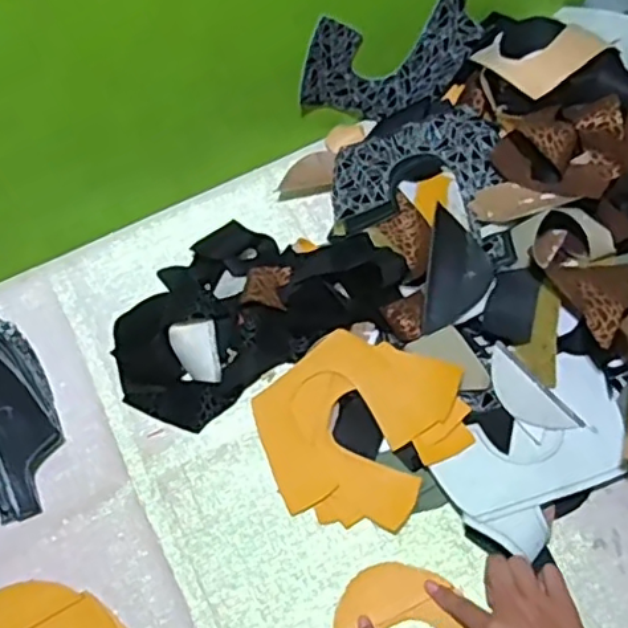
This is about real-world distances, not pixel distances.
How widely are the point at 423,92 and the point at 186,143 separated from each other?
26.5cm

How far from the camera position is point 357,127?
833 millimetres

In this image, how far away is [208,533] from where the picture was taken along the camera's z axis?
66.6 cm

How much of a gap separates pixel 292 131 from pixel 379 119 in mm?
102

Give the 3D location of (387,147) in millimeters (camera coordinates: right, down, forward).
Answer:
(80, -178, 805)

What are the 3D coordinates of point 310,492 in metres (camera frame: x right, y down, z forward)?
(-0.003, 0.163, 0.668)

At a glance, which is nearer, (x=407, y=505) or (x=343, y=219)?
(x=407, y=505)

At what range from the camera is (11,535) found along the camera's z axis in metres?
0.68

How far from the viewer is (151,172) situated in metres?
0.79

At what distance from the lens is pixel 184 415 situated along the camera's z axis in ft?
2.34

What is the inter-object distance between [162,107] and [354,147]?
0.690ft

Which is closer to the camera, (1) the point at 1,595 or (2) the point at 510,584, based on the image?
(2) the point at 510,584

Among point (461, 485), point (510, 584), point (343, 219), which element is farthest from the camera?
point (343, 219)

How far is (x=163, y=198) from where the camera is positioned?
0.81 metres

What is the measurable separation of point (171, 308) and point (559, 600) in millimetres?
418

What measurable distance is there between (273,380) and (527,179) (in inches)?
12.68

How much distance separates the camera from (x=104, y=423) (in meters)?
0.72

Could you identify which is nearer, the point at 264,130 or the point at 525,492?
the point at 525,492

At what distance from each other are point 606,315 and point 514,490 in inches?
6.58

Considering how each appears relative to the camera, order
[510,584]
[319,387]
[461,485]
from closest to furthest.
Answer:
[510,584], [461,485], [319,387]

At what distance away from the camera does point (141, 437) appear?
2.324 feet

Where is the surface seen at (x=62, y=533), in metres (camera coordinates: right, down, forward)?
(-0.228, 0.200, 0.675)

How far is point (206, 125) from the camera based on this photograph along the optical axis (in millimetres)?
764
